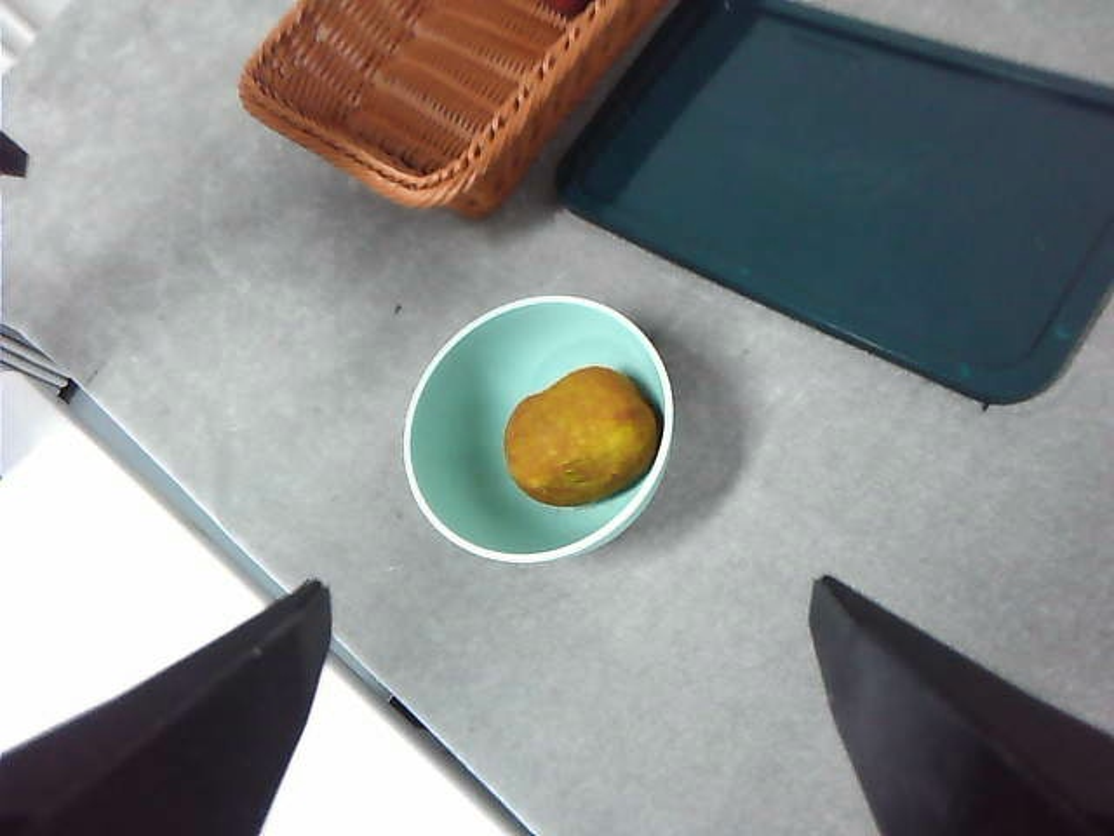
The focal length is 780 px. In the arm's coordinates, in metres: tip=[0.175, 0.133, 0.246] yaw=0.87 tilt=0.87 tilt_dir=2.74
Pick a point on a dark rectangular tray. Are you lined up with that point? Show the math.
Dark rectangular tray: at (871, 194)
Where the gripper would land if lowered vertically: (754, 720)
Gap right in the image ≈ 0.079 m
Gap up in the image ≈ 0.232 m
Image right, in the arm's axes = (cos(yaw), sin(yaw)) = (cos(0.87), sin(0.87)) = (0.645, 0.764)
Image up, in the arm's axes = (-sin(yaw), cos(yaw)) = (-0.764, 0.645)
Move = gap right * image right + gap up * image up = 0.079 * (0.645, 0.764) + 0.232 * (-0.764, 0.645) = (-0.126, 0.210) m
Goal = tip + move = (0.175, 0.133) + (-0.126, 0.210) = (0.049, 0.343) m
Length of the move = sqrt((-0.126)^2 + 0.210^2) = 0.245 m
Lined up (within 0.02 m)? 0.245 >= 0.02, so no
